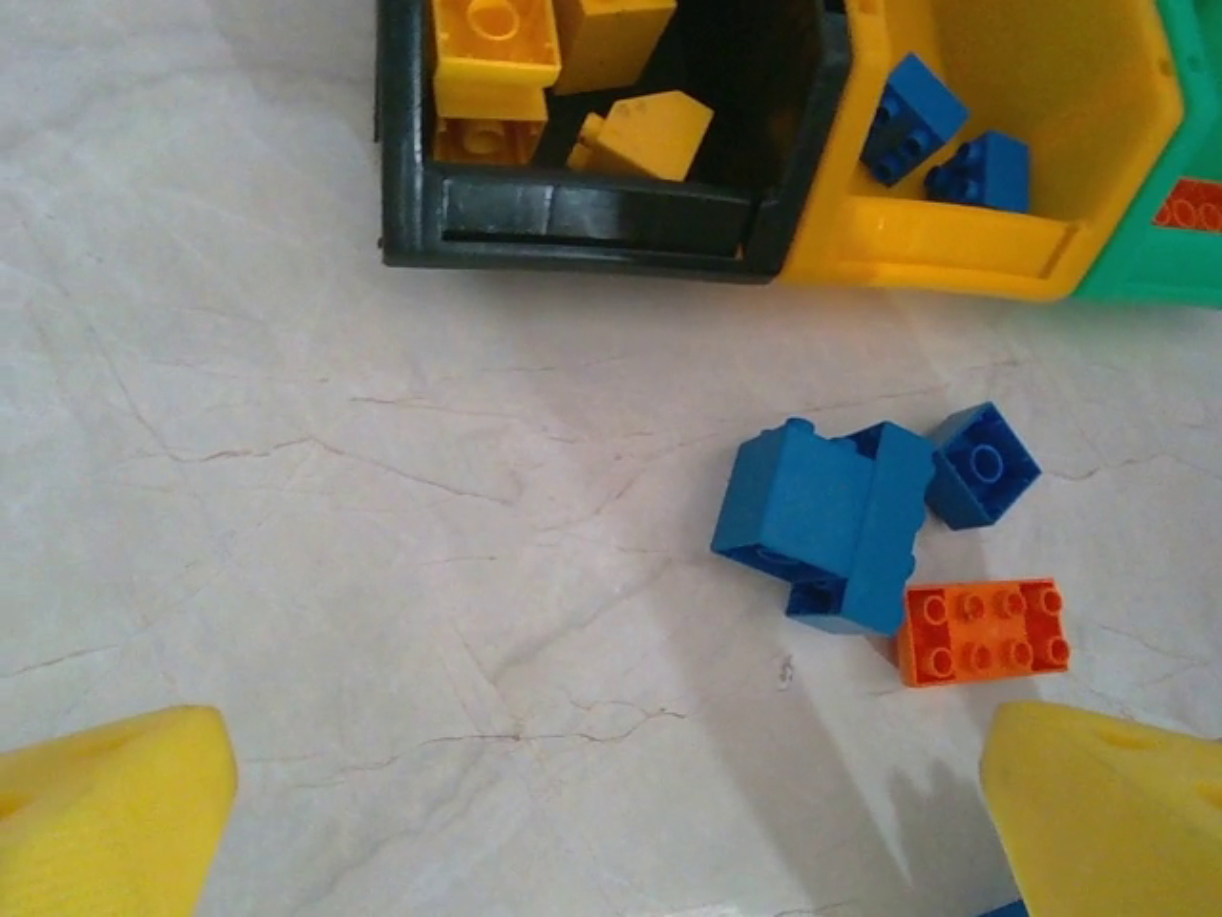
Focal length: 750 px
(1) distance camera the small blue studded plastic brick @ <986, 467>
Solution: About 26.0 cm.
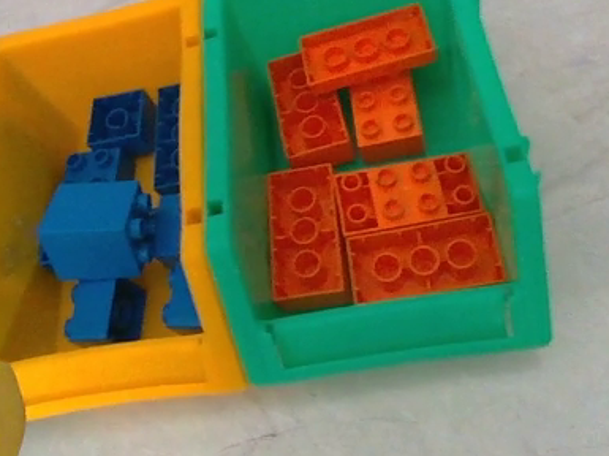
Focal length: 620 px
(2) distance camera the small blue brick @ <122, 122>
Solution: About 34.5 cm.
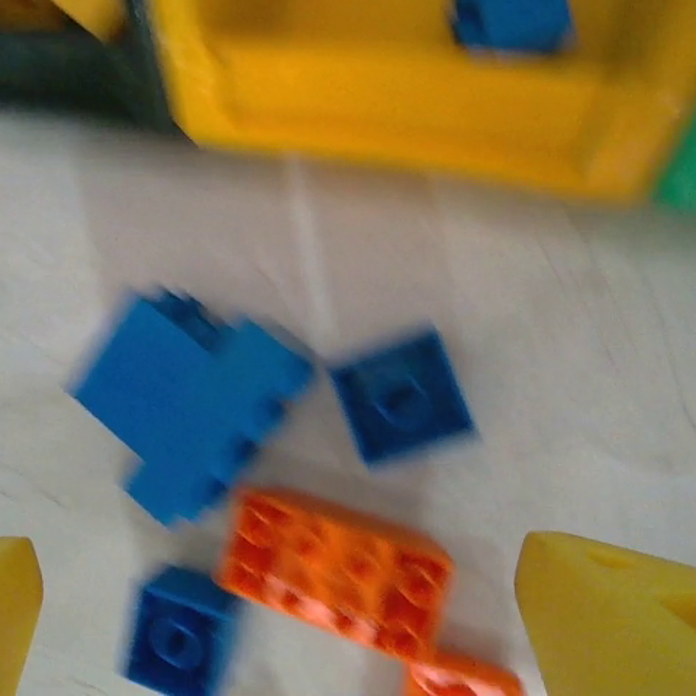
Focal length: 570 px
(3) distance camera the yellow bin
Solution: About 13.6 cm.
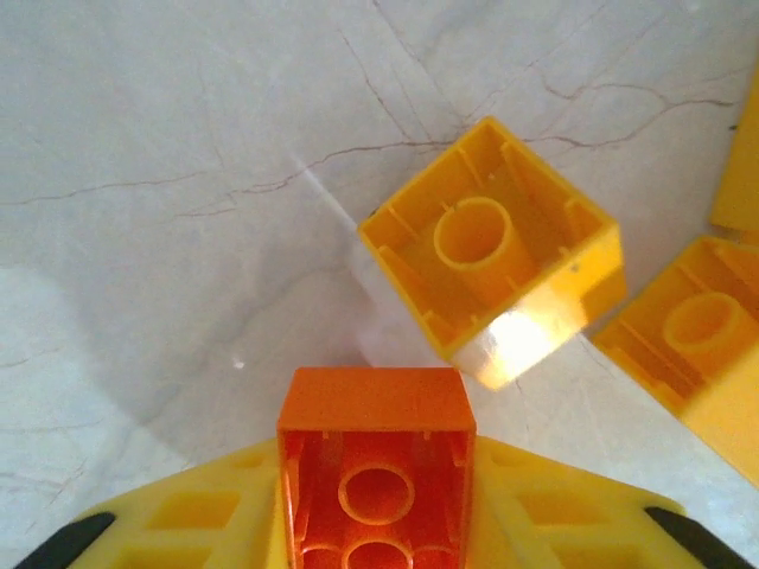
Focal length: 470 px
(4) distance camera the yellow lego @ <502, 260>
Solution: About 7.3 cm.
